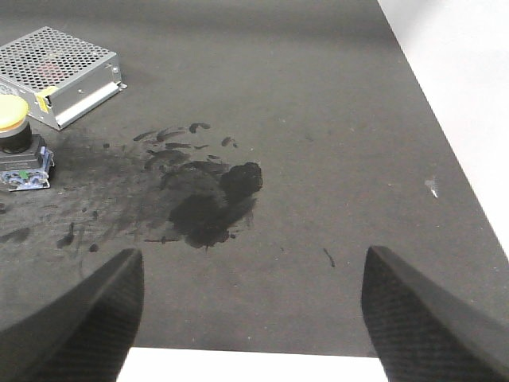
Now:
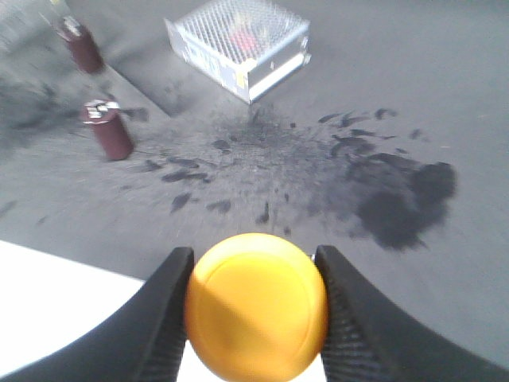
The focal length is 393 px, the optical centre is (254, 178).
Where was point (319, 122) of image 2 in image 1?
[134, 140]
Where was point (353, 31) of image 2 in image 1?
[170, 60]
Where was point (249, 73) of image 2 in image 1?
[50, 99]
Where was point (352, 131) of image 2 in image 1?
[167, 145]
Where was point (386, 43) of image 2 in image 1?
[200, 68]
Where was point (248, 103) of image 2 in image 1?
[58, 129]
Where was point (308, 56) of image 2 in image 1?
[123, 83]
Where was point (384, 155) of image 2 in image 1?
[197, 162]
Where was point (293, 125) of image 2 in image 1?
[106, 145]
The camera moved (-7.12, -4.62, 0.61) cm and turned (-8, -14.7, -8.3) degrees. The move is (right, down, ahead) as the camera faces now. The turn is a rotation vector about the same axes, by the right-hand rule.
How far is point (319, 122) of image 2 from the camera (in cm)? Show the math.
In image 1: (134, 140)
Lens distortion: small
Corrected for the turn = (134, 140) rotated by (8, 14.7, 8.3) degrees = (247, 77)
Shift in x = 247 - 319 = -72 px
Pixels from centre = 247 - 254 = -7 px
Depth = (focal length · move right - pixels from centre · move ahead) / shift = (393 · (-7.12) - (-7) · 0.61) / (-72) = (-2798.16 - (-4.27)) / (-72) = -2793.89 / (-72) = 38.8 cm
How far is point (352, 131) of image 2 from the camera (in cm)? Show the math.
In image 1: (167, 145)
Lens distortion: small
Corrected for the turn = (167, 145) rotated by (8, 14.7, 8.3) degrees = (278, 85)
Shift in x = 278 - 352 = -74 px
Pixels from centre = 278 - 254 = 24 px
Depth = (focal length · move right - pixels from centre · move ahead) / shift = (393 · (-7.12) - 24 · 0.61) / (-74) = (-2798.16 - 14.64) / (-74) = -2812.8 / (-74) = 38.0 cm
